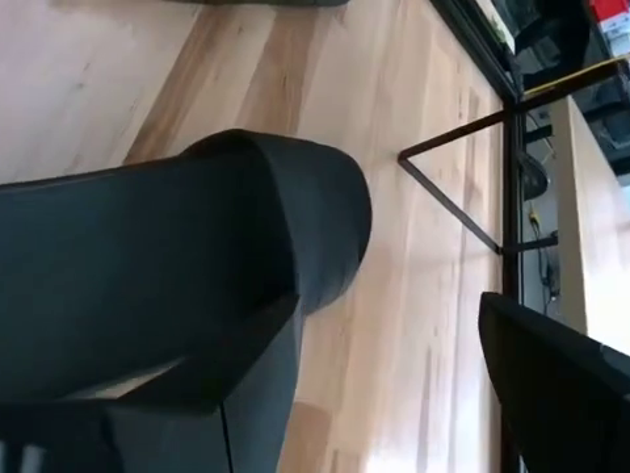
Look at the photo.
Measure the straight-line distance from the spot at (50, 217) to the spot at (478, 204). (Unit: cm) 42.8 cm
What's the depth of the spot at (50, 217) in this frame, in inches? 6.6 in
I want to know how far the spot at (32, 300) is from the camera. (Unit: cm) 15.9 cm
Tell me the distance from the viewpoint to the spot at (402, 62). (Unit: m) 0.426 m
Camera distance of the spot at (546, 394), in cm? 7.2 cm
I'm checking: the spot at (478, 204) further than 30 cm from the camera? yes
